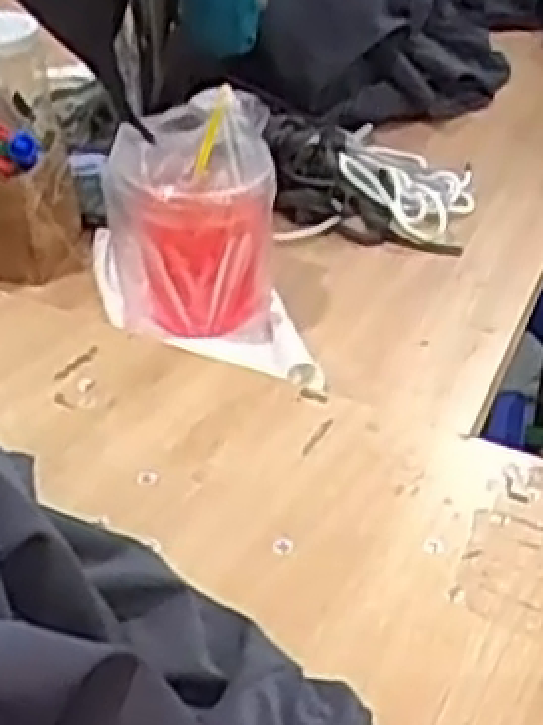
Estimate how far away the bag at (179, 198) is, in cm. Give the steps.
Edge pixels: (201, 92), (199, 339)
Real span ≈ 19.5 cm
Span in pixels = √((201 - 199)² + (339 - 92)²) = 247 px
Focal length ≈ 1210 px
Depth = focal length × real span / span in pixels = 1210 × 19.5 / 247 = 95.5 cm
